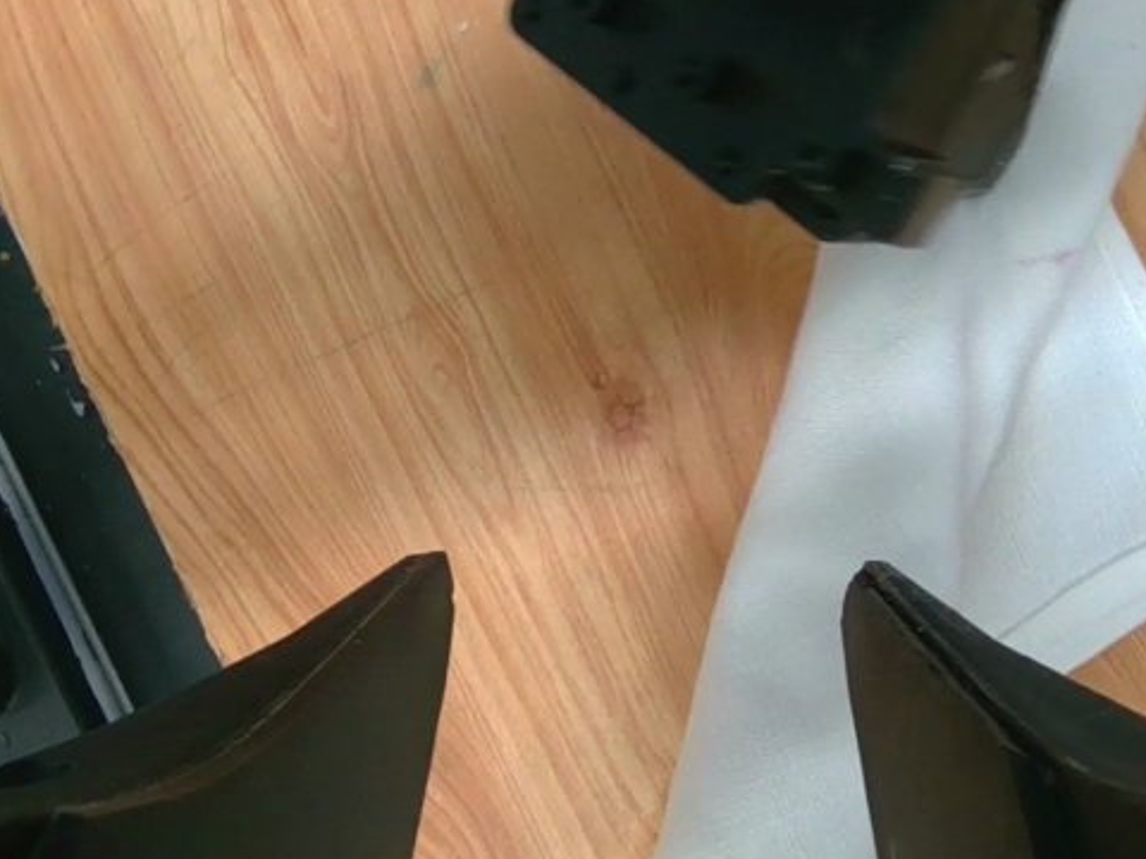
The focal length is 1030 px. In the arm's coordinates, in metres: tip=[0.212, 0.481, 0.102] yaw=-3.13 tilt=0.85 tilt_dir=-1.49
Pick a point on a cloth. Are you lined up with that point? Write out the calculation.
Cloth: at (1008, 456)
Going straight down, the gripper lands at: (673, 528)
Offset right in the image ≈ 0.075 m
Offset up in the image ≈ 0.016 m
Image right, in the arm's axes = (cos(yaw), sin(yaw)) = (cos(-3.13), sin(-3.13)) = (-1.000, -0.012)
Image up, in the arm's axes = (-sin(yaw), cos(yaw)) = (0.012, -1.000)
Move = offset right × image right + offset up × image up = 0.075 × (-1.000, -0.012) + 0.016 × (0.012, -1.000) = (-0.075, -0.017) m
New position = tip + move = (0.212, 0.481) + (-0.075, -0.017) = (0.137, 0.464) m
Length of the move = √((-0.075)² + (-0.017)²) = 0.077 m
Lined up (within 0.02 m)? 0.077 ≥ 0.02, so no
